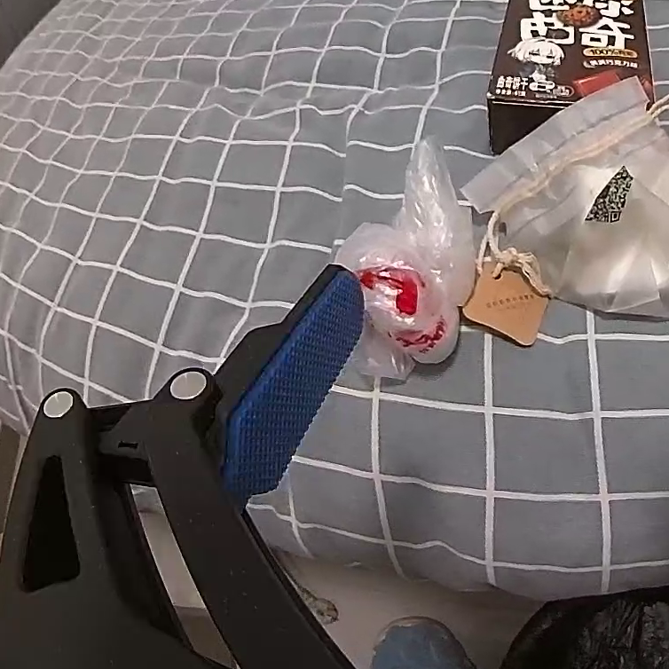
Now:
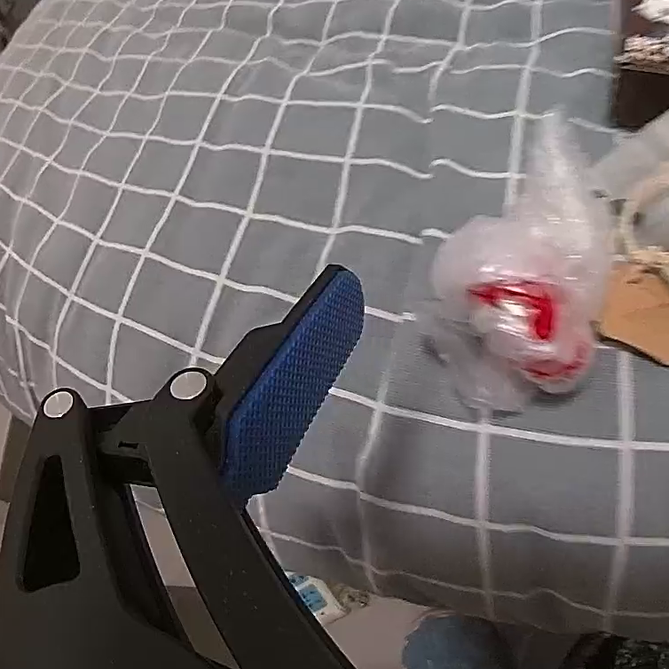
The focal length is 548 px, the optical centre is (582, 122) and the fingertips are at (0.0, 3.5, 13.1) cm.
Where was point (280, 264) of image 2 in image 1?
[225, 274]
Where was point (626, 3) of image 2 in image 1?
[504, 48]
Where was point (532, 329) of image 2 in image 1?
[398, 306]
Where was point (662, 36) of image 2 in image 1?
[528, 74]
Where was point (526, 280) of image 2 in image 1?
[392, 267]
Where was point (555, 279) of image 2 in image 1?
[418, 268]
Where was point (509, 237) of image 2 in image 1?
[386, 238]
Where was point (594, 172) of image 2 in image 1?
[465, 190]
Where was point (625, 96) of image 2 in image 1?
[502, 127]
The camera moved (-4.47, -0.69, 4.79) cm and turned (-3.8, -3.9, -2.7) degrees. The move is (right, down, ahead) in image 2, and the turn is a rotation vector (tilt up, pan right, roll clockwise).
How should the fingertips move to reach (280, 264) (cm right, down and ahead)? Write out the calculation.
Match in image 1: (225, 274)
Lens distortion: too large to triangulate
Depth ~ 21.4 cm
Right of the camera ~ -13.6 cm
Down from the camera ~ 6.4 cm
Offset = (right, down, depth) - fingertips = (-13.6, 6.4, 21.4) - (0.0, 3.5, 13.1) = (-13.6, 2.9, 8.3) cm
Between the fingers? no
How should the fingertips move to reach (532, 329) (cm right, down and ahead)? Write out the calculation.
Match in image 1: (398, 306)
Lens distortion: too large to triangulate
Depth ~ 15.3 cm
Right of the camera ~ -1.5 cm
Down from the camera ~ 6.1 cm
Offset = (right, down, depth) - fingertips = (-1.5, 6.1, 15.3) - (0.0, 3.5, 13.1) = (-1.5, 2.6, 2.2) cm
Between the fingers? no
